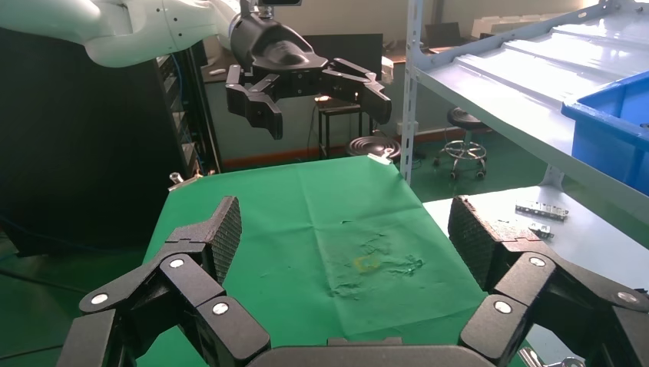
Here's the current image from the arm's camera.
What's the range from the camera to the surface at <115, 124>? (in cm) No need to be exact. 153 cm
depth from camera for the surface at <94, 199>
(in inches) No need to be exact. 66 in
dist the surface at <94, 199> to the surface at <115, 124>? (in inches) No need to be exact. 17 in
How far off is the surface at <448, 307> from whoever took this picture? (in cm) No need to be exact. 52 cm
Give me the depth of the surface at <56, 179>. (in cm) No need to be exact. 161 cm
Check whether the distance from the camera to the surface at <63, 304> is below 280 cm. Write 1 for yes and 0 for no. 1
